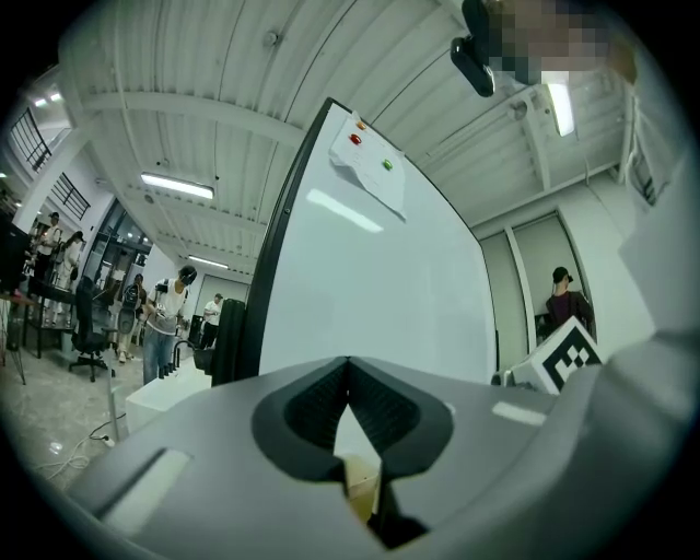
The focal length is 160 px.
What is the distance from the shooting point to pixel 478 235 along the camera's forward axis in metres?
2.057

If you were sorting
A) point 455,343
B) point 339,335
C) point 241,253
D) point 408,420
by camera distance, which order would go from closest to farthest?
point 408,420 → point 339,335 → point 455,343 → point 241,253

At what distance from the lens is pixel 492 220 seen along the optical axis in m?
1.858

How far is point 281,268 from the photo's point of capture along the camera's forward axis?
156 mm

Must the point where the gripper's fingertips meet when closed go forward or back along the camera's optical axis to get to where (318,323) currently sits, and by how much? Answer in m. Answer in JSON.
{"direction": "forward", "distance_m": 0.058}

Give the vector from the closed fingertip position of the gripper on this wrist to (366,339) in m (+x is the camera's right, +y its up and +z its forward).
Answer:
(0.014, -0.023, 0.091)

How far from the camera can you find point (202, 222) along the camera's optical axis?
235.3 centimetres

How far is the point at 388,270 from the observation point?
255 mm

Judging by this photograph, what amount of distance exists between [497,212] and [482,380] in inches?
94.54

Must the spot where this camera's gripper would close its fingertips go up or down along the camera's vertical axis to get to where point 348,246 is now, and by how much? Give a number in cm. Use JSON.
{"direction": "up", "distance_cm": 9.7}

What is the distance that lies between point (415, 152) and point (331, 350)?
182.7 centimetres

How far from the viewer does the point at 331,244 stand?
0.200 metres

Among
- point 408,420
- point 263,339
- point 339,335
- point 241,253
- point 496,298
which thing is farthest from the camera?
point 241,253

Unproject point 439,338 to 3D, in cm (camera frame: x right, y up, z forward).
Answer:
(19.0, -12.5, 31.3)

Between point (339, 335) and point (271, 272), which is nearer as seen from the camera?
point (271, 272)

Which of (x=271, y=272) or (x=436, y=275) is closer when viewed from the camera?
(x=271, y=272)

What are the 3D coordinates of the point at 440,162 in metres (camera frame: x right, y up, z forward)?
(0.905, 1.169, 1.316)

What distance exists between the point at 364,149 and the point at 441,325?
42.5 centimetres

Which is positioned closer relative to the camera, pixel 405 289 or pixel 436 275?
pixel 405 289

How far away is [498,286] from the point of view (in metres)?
1.780

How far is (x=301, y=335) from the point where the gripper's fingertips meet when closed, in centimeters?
7.0

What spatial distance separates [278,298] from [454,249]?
553 millimetres

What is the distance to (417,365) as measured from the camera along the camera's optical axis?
0.251 m

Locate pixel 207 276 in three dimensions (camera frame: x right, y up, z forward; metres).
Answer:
(-3.787, 0.092, 3.610)

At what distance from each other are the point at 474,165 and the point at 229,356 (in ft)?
7.167

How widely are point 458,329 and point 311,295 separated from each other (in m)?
0.417

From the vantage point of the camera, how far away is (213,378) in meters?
0.093
